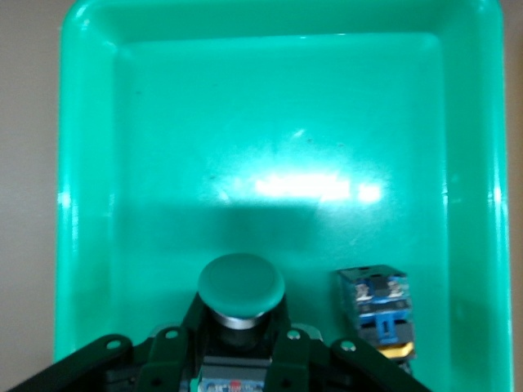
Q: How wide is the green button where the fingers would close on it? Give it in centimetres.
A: about 3.9 centimeters
